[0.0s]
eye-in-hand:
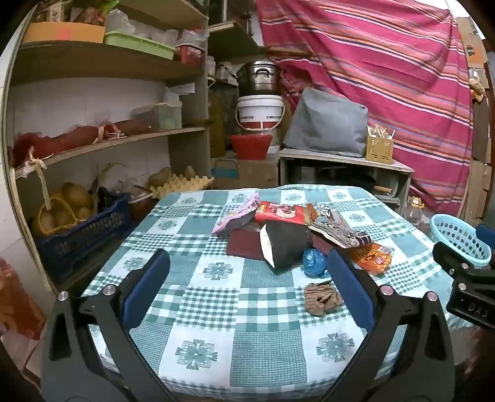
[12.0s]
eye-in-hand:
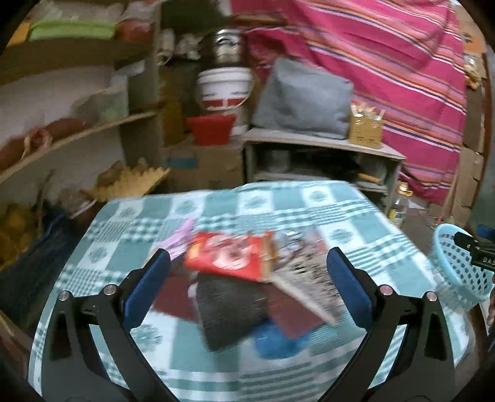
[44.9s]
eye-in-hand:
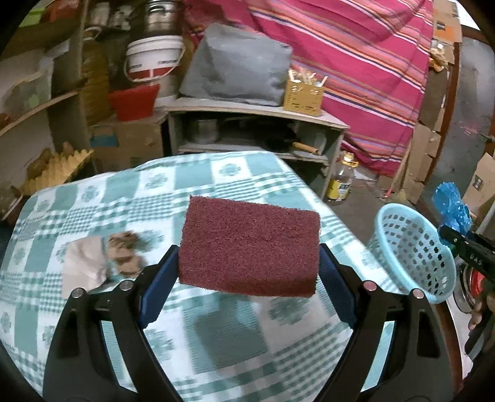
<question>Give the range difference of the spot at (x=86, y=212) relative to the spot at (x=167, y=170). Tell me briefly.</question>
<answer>Approximately -0.115 m.</answer>
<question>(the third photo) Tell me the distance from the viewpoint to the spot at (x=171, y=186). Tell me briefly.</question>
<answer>Somewhere near 0.357 m.</answer>
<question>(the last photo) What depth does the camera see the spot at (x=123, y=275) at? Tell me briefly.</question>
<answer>It's roughly 0.196 m from the lens.</answer>
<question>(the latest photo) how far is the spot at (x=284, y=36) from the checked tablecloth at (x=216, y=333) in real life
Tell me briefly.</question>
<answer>Around 1.184 m, point to point.</answer>
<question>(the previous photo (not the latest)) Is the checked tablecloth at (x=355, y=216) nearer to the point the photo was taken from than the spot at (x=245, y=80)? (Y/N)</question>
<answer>Y</answer>
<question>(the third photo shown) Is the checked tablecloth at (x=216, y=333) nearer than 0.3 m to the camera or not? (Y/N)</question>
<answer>Y</answer>
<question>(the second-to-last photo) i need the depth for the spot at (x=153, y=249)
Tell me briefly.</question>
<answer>Roughly 0.312 m.</answer>
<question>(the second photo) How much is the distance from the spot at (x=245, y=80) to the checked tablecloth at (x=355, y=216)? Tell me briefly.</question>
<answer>My estimate is 0.866 m.</answer>
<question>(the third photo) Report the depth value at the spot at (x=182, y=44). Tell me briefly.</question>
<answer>Depth: 0.696 m.</answer>
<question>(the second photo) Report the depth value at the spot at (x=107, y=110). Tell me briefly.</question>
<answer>Roughly 0.483 m from the viewpoint.</answer>
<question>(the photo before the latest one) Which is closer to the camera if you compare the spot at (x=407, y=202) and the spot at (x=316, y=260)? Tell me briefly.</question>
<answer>Closer: the spot at (x=316, y=260)</answer>
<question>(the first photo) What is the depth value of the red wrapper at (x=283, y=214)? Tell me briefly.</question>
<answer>Approximately 0.351 m.</answer>
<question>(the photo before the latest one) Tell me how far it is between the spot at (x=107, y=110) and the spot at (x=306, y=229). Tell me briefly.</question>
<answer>0.715 m</answer>
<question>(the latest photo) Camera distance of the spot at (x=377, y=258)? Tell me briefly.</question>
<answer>0.262 m, roughly.</answer>
